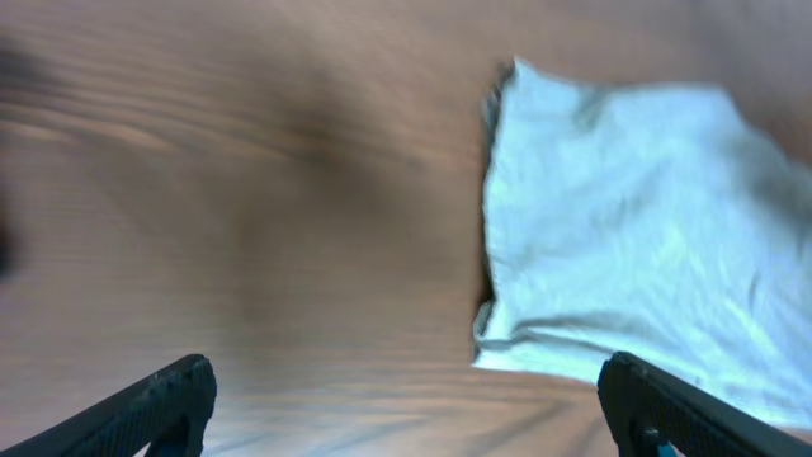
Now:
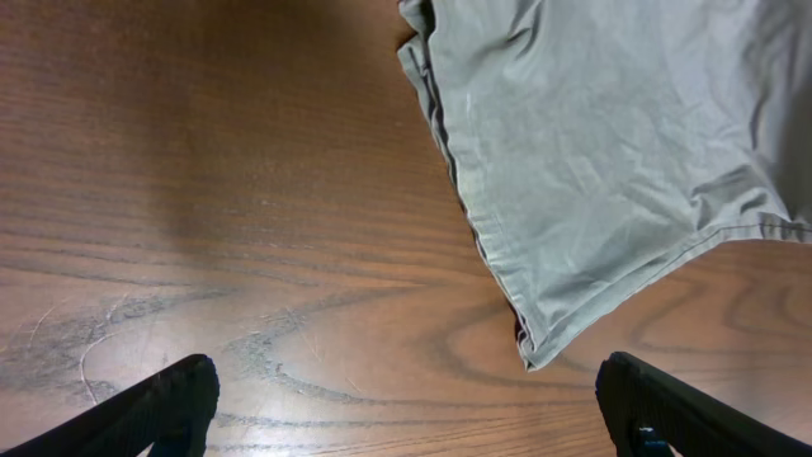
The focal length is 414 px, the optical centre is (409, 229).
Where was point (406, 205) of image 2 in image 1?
[405, 341]
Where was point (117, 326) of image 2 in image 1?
out of view
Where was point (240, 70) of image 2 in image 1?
[258, 251]
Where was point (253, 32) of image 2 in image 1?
[267, 222]
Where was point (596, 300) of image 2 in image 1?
hidden
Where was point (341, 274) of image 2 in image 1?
[352, 413]
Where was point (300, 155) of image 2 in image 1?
[308, 311]
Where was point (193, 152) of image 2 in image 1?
[222, 321]
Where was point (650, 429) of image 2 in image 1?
on the gripper
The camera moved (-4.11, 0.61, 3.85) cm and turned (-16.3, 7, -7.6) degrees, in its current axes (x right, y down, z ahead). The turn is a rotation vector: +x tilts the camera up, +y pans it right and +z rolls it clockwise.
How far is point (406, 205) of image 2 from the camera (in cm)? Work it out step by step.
In image 1: (405, 341)
Lens distortion: small
Without the rotation = (405, 341) rotated by (16.3, -7, 7.6) degrees = (348, 217)
Parallax in x = 348 − 406 = -58 px
Pixels from centre = 348 − 409 = -61 px
Depth = (focal length × move right − pixels from centre × move ahead) / parallax = (414 × (-4.11) − (-61) × 3.85) / (-58) = (-1701.54 − (-234.85)) / (-58) = -1466.69 / (-58) = 25.3 cm
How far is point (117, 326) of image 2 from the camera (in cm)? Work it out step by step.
In image 1: out of view, so can't triangulate
Depth by eye ≈ 19.4 cm
